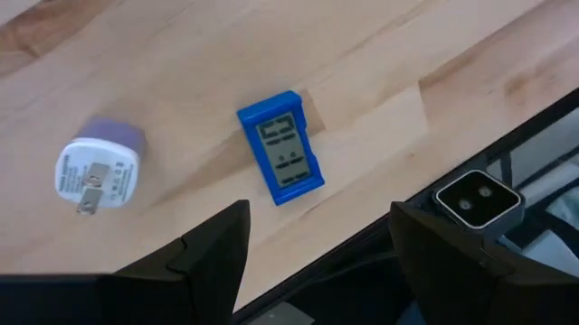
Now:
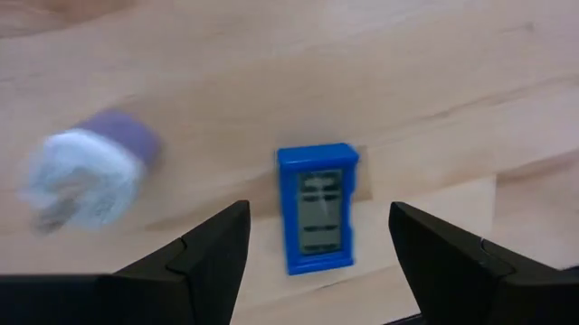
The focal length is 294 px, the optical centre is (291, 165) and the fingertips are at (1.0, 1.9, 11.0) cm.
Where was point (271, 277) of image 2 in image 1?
[266, 214]
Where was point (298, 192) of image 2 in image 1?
[262, 140]
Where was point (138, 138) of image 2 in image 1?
[126, 134]
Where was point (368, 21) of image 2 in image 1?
out of view
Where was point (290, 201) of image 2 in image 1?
[259, 149]
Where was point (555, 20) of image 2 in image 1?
out of view
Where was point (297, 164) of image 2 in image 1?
[254, 118]
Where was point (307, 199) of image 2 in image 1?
[270, 143]
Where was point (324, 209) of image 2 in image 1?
[287, 147]
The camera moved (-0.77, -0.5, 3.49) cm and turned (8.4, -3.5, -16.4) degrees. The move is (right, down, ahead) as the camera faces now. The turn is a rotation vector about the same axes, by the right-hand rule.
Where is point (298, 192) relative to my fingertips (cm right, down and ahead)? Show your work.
In image 1: (262, 140)
Lens distortion: small
Corrected for the turn = (262, 140) rotated by (-8.4, 3.5, 16.4) degrees = (282, 178)
Parallax in x = 282 − 298 = -16 px
Pixels from centre = 282 − 291 = -9 px
Depth = (focal length × move right − pixels from centre × move ahead) ÷ parallax = (294 × (-0.77) − (-9) × 3.49) ÷ (-16) = (-226.38 − (-31.41)) ÷ (-16) = -194.97 ÷ (-16) = 12.2 cm
Right of the camera = (x − centre x) × depth ÷ focal length = (298 − 291) × 12.2 ÷ 294 = 0.3 cm
Down from the camera = (y − centre y) × depth ÷ focal length = (192 − 165) × 12.2 ÷ 294 = 1.1 cm
Offset = (right, down, depth) − fingertips = (0.3, 1.1, 12.2) − (1.0, 1.9, 11.0) = (-0.7, -0.8, 1.2) cm
Between the fingers? maybe
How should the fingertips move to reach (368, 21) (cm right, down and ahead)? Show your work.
In image 1: out of view, so can't triangulate
Depth by eye ≈ 12.0 cm
Right of the camera = (x − centre x) × depth ÷ focal length = (368 − 291) × 12.0 ÷ 294 = 3.1 cm
Down from the camera = (y − centre y) × depth ÷ focal length = (21 − 165) × 12.0 ÷ 294 = -5.9 cm
Offset = (right, down, depth) − fingertips = (3.1, -5.9, 12.0) − (1.0, 1.9, 11.0) = (2.1, -7.8, 1.0) cm
Between the fingers? no
